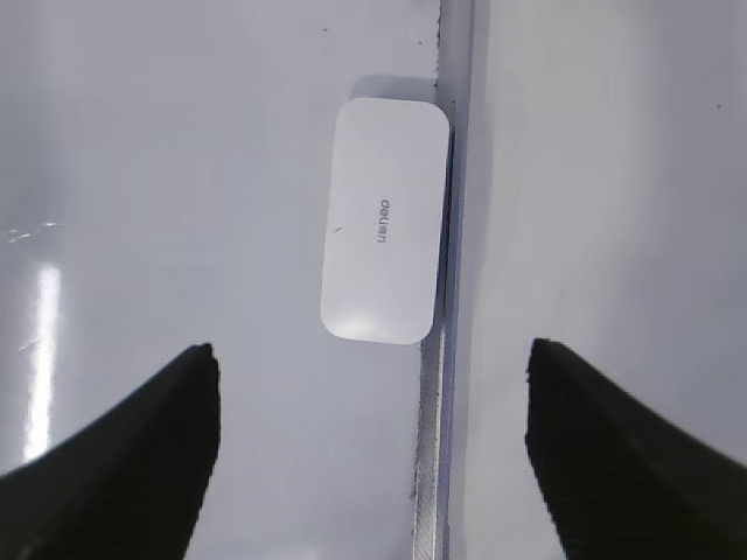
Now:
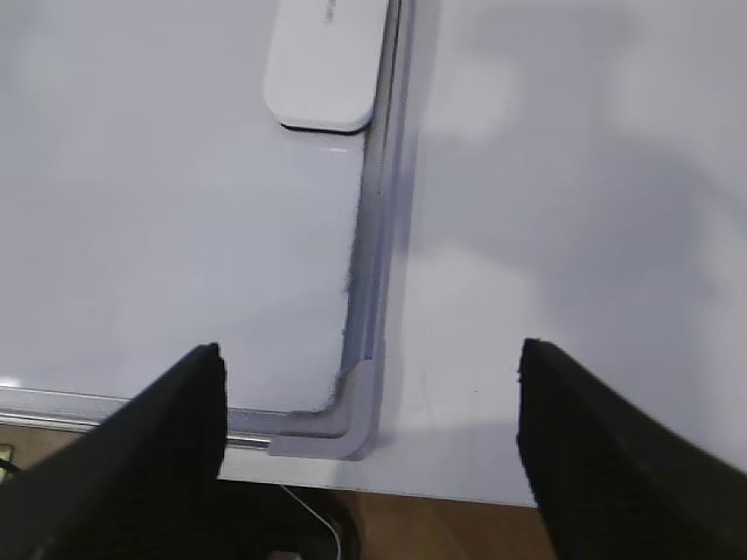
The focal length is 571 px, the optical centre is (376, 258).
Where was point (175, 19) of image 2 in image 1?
[221, 203]
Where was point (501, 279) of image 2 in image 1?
hidden
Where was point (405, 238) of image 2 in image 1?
[463, 434]
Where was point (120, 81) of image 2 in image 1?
[177, 279]
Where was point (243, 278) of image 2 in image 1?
[319, 484]
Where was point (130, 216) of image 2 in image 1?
hidden
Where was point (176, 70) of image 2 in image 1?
[230, 264]
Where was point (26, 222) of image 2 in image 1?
hidden
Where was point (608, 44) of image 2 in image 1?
[668, 215]
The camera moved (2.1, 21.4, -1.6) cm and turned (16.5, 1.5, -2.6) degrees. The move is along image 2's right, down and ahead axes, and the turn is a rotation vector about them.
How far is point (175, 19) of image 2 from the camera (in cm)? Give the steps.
In image 1: (221, 203)
Lens distortion: small
With the camera's turn undone = (221, 203) rotated by (-16.5, -1.5, 2.6) degrees = (202, 362)
Parallax in y = 362 - 19 = 343 px
Pixels from centre = 362 - 258 = 104 px
Depth = (focal length * move down - pixels from centre * move ahead) / parallax = (571 * 21.4 - 104 * (-1.6)) / 343 = (12219.4 - (-166.4)) / 343 = 12385.8 / 343 = 36.1 cm
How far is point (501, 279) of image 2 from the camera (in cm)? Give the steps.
In image 1: hidden, so can't triangulate
Depth ≈ 31.1 cm
